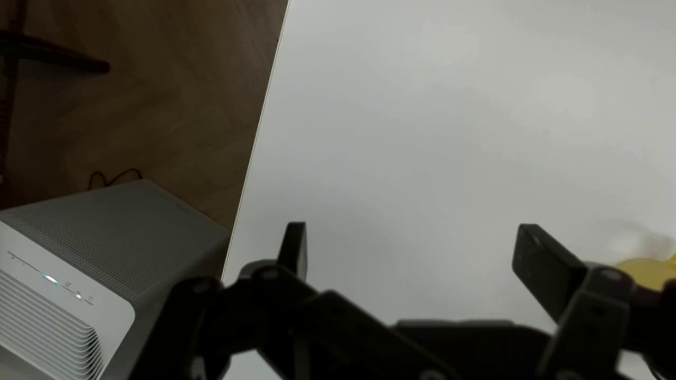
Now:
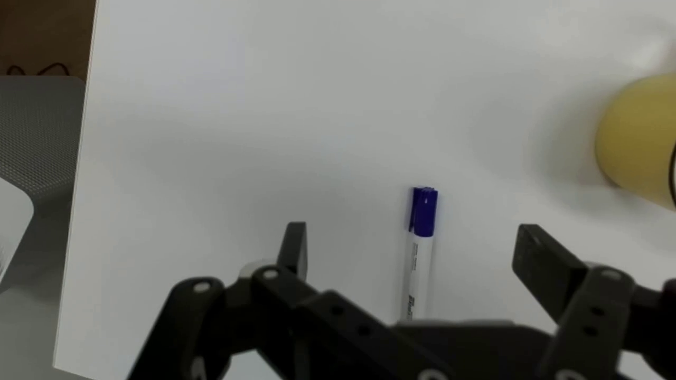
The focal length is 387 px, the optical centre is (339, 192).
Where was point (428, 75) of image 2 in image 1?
[469, 256]
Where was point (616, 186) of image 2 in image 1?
hidden
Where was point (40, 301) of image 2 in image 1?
out of view
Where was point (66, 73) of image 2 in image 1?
[140, 176]
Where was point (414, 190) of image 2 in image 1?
hidden
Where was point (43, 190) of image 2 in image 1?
[141, 298]
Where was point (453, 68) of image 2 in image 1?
[487, 252]
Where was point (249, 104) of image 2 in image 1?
[340, 275]
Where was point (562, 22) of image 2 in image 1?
[562, 224]
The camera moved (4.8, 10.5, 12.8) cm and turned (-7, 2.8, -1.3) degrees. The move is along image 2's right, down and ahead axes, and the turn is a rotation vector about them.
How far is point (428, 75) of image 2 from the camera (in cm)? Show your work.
Match in image 1: (469, 256)
Lens distortion: small
With the camera's turn undone = (469, 256) rotated by (7, -2.8, 1.3) degrees = (446, 210)
Shift in y = 210 − 75 = 135 px
Pixels from centre = 210 − 192 = 18 px
Depth = (focal length × move down − pixels from centre × move ahead) / shift = (387 × 10.5 − 18 × 12.8) / 135 = (4063.5 − 230.4) / 135 = 3833.1 / 135 = 28.4 cm
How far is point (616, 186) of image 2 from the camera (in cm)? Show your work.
Match in image 1: hidden, so can't triangulate
Estimated depth ≈ 29.4 cm
